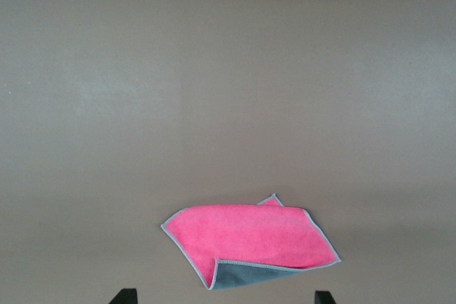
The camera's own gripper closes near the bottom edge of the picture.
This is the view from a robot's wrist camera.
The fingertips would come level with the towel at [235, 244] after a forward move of 38.7 cm.
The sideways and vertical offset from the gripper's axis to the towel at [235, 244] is 1.0 cm to the left and 9.2 cm down.
